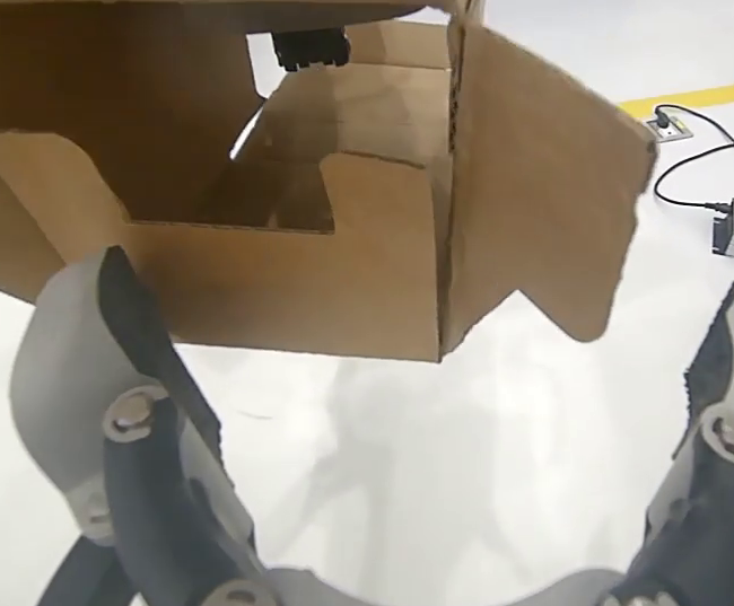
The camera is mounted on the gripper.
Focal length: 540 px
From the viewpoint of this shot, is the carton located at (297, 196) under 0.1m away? No.
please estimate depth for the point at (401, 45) About 0.232m.
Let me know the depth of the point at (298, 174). About 0.178m.
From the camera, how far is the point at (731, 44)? About 1.739m.
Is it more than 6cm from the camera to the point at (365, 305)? Yes.
